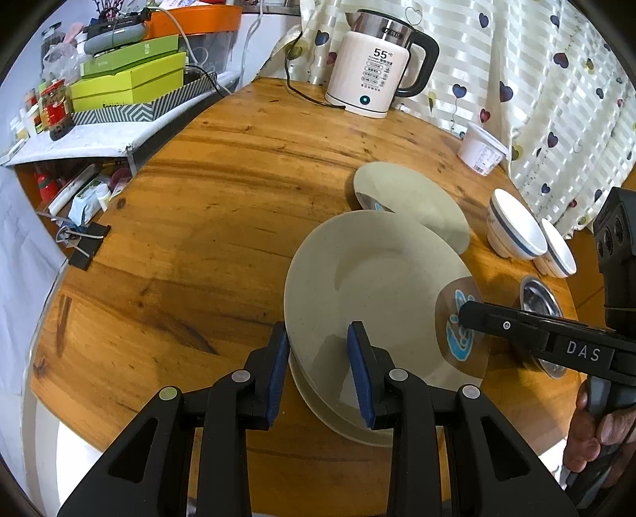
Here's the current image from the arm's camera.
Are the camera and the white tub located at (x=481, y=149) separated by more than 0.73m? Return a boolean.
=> false
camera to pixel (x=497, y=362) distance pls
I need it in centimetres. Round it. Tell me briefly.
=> The distance between the lens and pixel (x=497, y=362) is 18cm.
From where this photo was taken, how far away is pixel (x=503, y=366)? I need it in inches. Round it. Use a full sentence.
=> From where the picture was taken, pixel (x=503, y=366) is about 7in away.
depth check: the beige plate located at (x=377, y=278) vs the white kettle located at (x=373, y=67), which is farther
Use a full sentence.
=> Comparing the white kettle located at (x=373, y=67) and the beige plate located at (x=377, y=278), the more distant object is the white kettle.
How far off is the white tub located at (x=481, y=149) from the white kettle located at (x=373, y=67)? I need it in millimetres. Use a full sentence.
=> The 3D distance between the white kettle located at (x=373, y=67) and the white tub located at (x=481, y=149) comes to 274mm.
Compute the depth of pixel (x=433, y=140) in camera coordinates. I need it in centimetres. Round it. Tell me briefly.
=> Along the camera's viewing axis, pixel (x=433, y=140) is 47cm out.
